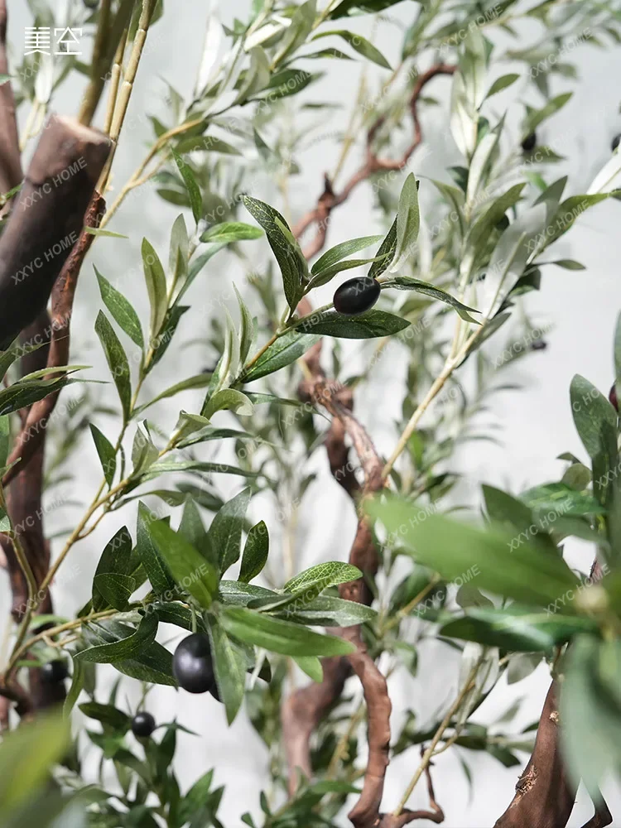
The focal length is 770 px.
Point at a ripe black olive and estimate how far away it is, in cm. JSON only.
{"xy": [194, 664], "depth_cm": 27.8}
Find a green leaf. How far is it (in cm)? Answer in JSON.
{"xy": [478, 556], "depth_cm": 20.0}
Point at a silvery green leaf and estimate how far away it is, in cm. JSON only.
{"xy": [510, 258], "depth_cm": 40.3}
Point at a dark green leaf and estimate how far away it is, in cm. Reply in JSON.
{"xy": [281, 635], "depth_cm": 25.5}
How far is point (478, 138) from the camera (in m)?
0.47
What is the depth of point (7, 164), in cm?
42.4
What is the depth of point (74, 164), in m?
0.27
